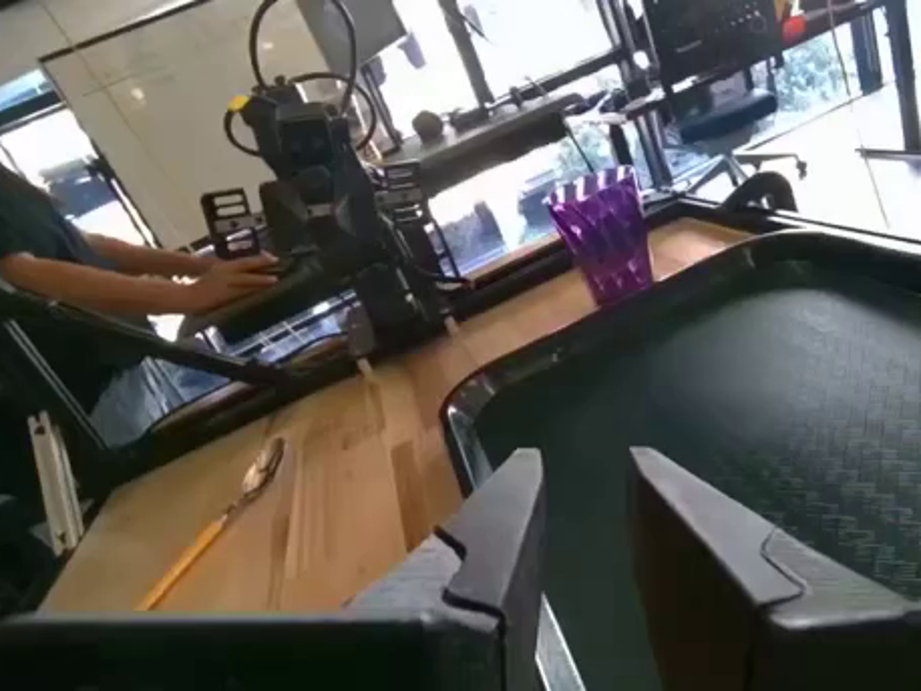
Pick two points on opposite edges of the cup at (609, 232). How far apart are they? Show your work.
True size ≈ 7.1 cm
Edge pixels: (571, 252), (641, 217)
Apparent size = √((641 − 571)² + (252 − 217)²) = 78 px
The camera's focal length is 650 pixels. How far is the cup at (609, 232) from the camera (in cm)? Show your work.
Depth = focal length × true size / apparent size = 650 × 7.1 / 78 = 59.2 cm
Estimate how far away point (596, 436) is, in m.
0.445
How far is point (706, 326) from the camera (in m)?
0.524
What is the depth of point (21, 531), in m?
0.725
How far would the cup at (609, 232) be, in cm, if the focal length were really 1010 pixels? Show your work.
Depth = focal length × true size / apparent size = 1010 × 7.1 / 78 = 91.9 cm
